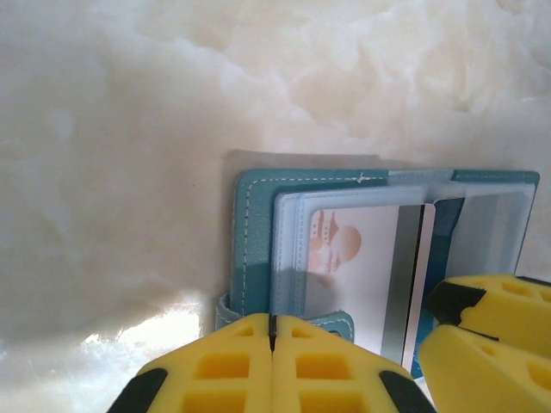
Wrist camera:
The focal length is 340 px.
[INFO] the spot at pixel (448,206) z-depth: 0.132 metres.
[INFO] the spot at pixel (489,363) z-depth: 0.088 metres.
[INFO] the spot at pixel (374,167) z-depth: 0.127 metres.
